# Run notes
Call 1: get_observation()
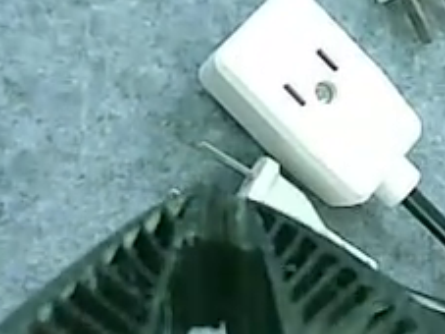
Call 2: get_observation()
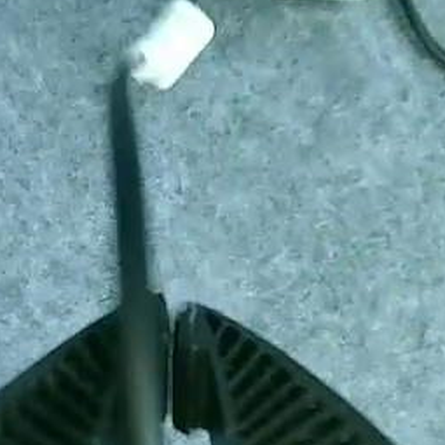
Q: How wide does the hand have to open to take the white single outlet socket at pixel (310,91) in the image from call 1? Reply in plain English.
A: 0.032 metres wide.
